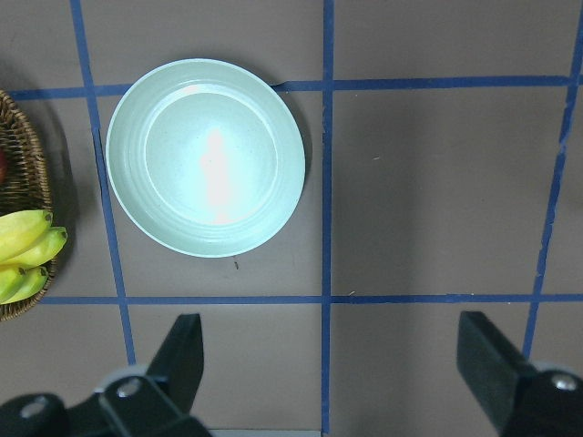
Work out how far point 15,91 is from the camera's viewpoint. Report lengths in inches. 16.8 inches
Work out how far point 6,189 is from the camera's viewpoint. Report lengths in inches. 17.8 inches
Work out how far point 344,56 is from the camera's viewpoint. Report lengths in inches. 16.1 inches
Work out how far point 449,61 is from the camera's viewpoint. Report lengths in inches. 16.1 inches
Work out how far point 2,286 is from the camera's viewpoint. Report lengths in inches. 15.5 inches
